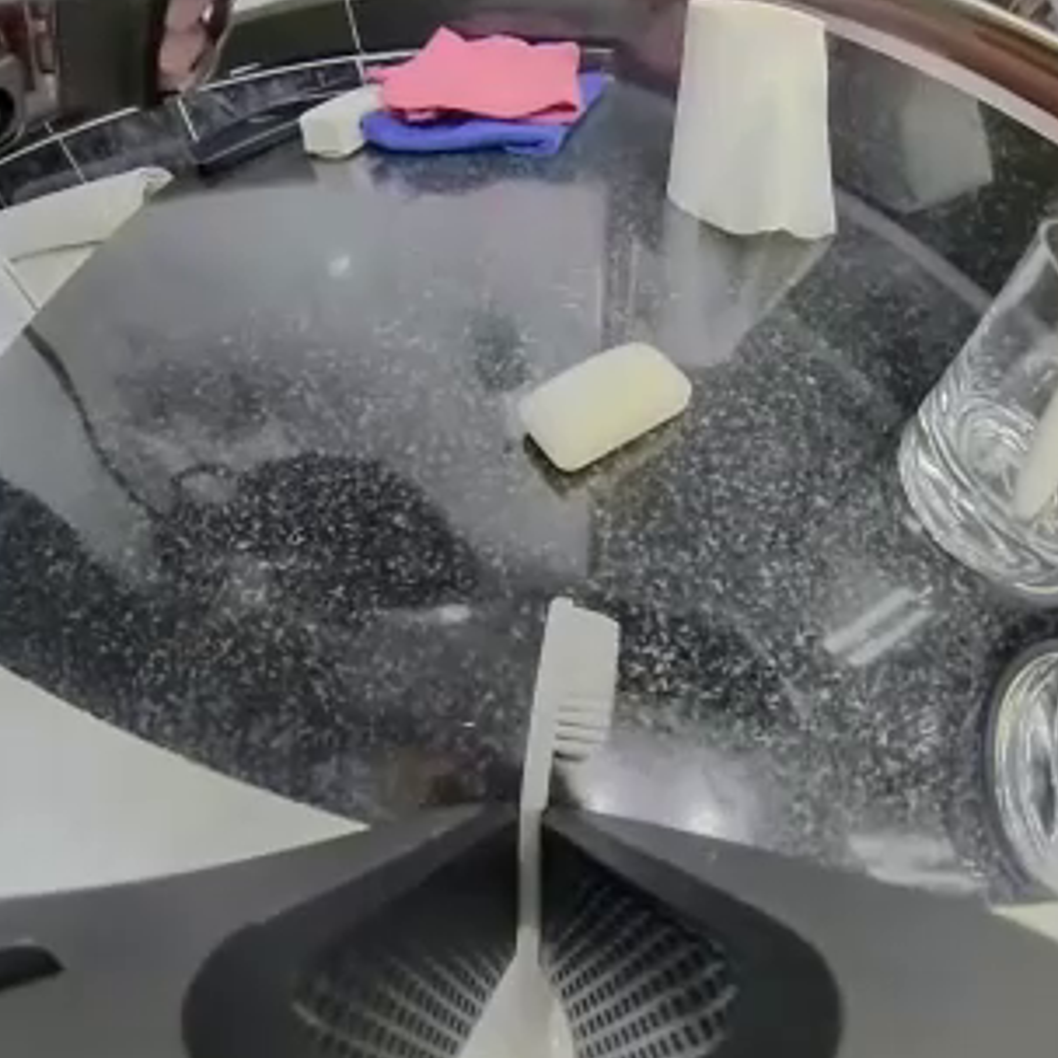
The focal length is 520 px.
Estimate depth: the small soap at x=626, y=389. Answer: ~7 inches.
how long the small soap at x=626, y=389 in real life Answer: ~2 inches.
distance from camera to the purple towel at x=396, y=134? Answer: ~12 inches.
